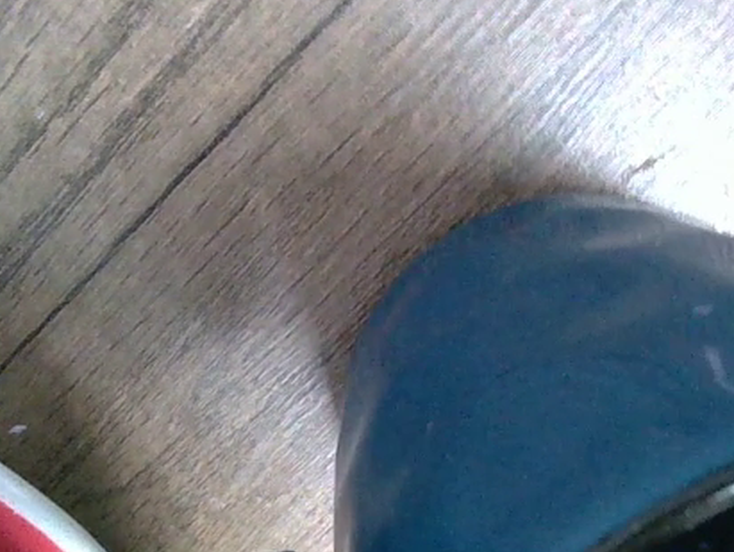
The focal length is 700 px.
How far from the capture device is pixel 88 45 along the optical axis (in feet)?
0.369

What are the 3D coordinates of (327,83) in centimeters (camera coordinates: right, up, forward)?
(-0.6, 3.1, 11.7)

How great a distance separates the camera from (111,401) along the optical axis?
13.1cm

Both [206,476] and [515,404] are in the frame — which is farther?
[206,476]

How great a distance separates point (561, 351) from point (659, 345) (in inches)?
0.43

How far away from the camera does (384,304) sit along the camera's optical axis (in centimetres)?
12.1

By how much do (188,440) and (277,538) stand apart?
29 mm

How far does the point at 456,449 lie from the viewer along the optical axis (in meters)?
0.072

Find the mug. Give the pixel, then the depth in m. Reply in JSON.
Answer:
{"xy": [593, 401], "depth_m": 0.065}

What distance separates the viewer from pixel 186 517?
140mm

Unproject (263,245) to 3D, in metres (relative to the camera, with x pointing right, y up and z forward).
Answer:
(-0.018, 0.005, 0.124)

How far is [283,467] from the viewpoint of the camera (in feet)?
0.452

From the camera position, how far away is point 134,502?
5.42 inches

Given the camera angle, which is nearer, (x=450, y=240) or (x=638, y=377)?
(x=638, y=377)

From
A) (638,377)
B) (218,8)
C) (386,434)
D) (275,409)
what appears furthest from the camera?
(275,409)

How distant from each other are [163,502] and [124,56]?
82mm

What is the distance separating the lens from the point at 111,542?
0.140 meters

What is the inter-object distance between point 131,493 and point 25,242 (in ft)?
0.170
